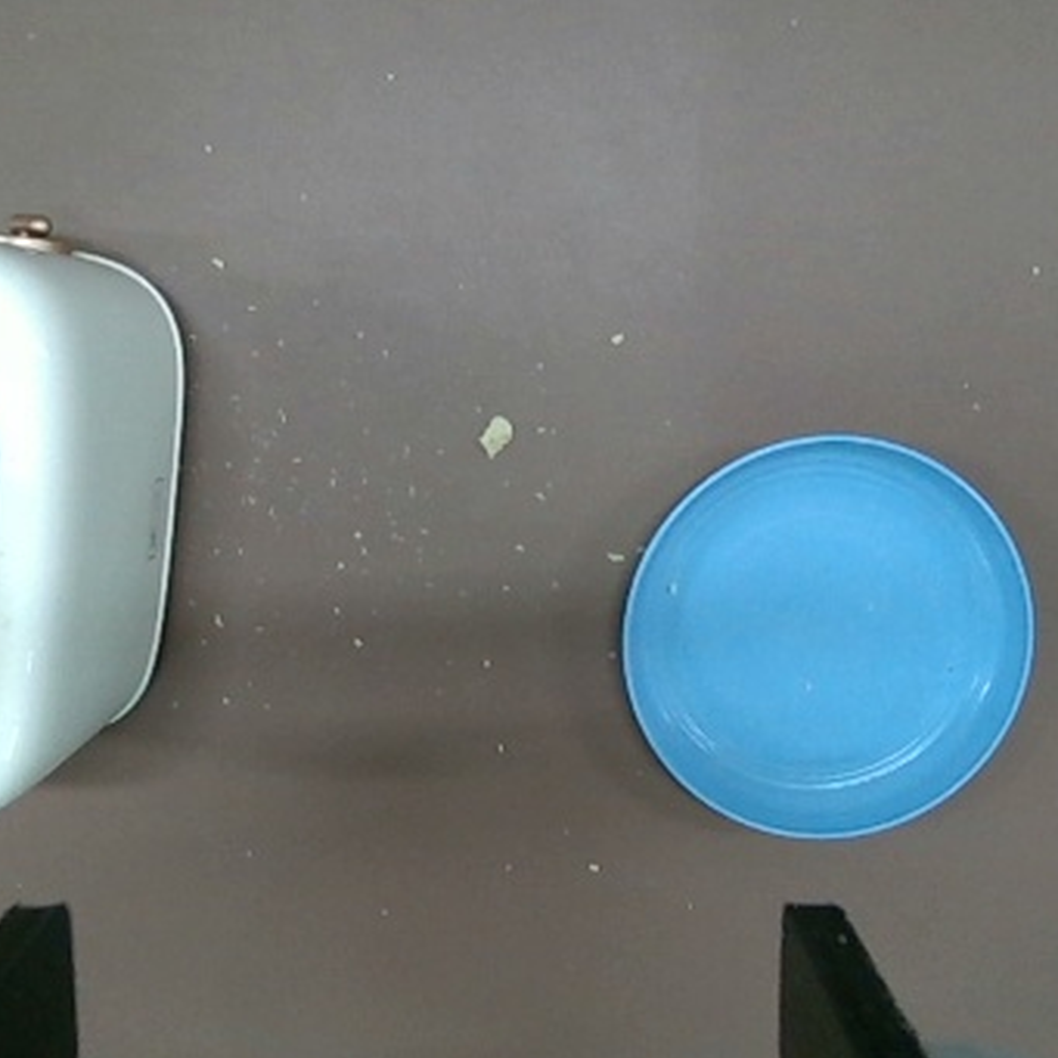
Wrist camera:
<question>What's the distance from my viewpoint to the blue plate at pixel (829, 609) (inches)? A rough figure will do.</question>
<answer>About 23 in.</answer>
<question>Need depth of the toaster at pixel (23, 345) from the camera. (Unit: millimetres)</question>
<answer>About 429 mm.</answer>
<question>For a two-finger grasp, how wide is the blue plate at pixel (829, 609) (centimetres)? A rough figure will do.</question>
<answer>About 20 cm.</answer>
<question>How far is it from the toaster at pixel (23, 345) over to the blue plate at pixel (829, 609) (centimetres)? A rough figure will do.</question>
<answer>About 39 cm.</answer>
